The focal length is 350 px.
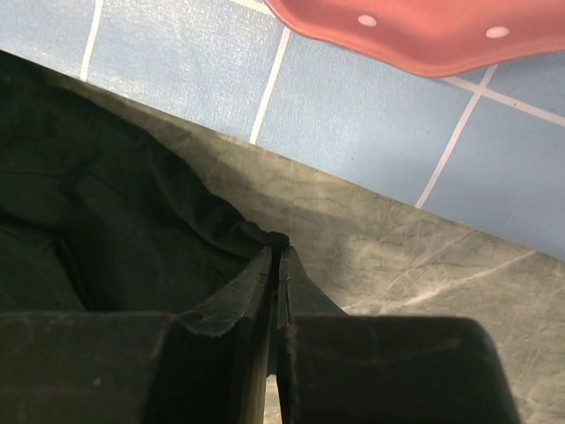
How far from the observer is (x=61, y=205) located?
19.4cm

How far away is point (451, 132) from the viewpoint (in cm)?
14.7

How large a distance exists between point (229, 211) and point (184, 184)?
0.086ft

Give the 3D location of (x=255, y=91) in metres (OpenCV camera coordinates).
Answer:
(-0.015, -0.052, 0.153)

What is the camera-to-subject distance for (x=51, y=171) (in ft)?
0.615

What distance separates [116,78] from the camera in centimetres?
15.9

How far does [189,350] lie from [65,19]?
17.5 centimetres

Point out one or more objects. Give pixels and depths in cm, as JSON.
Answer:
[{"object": "bare grey bench", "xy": [396, 256], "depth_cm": 17.9}, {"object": "cloth", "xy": [106, 221], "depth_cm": 19.3}, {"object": "plate", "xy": [416, 35], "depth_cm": 12.4}]

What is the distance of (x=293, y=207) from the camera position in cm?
17.7

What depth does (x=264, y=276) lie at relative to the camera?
0.343 feet

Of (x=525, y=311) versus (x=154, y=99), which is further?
(x=525, y=311)

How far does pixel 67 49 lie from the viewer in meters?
0.157

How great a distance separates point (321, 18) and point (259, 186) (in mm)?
82

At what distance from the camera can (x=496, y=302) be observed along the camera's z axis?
0.181 metres

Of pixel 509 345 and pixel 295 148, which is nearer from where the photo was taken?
pixel 295 148

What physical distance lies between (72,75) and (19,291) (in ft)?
0.471

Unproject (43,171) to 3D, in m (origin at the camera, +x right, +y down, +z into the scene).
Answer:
(-0.135, -0.021, 0.188)
